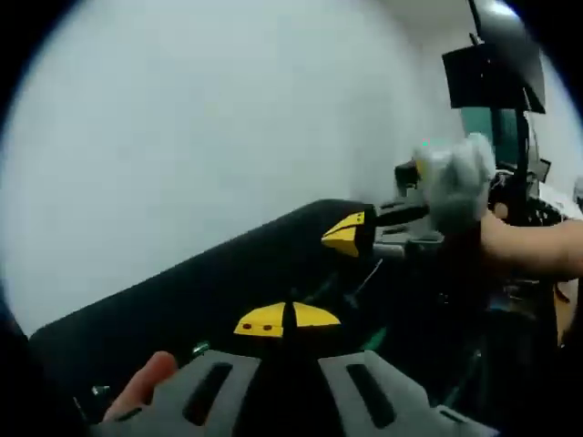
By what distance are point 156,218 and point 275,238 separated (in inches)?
10.34

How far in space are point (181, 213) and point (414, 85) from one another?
62.68 inches

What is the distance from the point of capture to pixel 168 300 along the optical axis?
0.24m

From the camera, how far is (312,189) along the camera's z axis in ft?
2.03

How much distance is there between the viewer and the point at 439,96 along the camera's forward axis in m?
1.03

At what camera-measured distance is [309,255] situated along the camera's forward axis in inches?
11.59

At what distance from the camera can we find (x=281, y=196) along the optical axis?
21.31 inches

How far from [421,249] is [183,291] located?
330mm

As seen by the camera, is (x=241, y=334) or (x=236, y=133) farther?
(x=236, y=133)

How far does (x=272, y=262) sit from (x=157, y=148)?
1.056 ft

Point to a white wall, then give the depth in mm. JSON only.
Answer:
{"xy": [182, 137], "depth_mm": 329}

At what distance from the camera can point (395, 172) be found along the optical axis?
1054mm

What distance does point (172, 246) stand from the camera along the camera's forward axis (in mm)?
358

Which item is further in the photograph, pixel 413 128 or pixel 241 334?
pixel 413 128

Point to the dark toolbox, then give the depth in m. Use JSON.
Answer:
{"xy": [273, 273], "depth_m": 0.270}

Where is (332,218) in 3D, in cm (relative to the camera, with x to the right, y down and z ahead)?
(8.8, 0.2, 45.6)

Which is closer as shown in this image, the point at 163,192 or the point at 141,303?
the point at 141,303

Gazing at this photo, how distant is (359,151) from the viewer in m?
0.75

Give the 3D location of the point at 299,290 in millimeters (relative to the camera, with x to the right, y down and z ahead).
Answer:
(4, 89, 222)
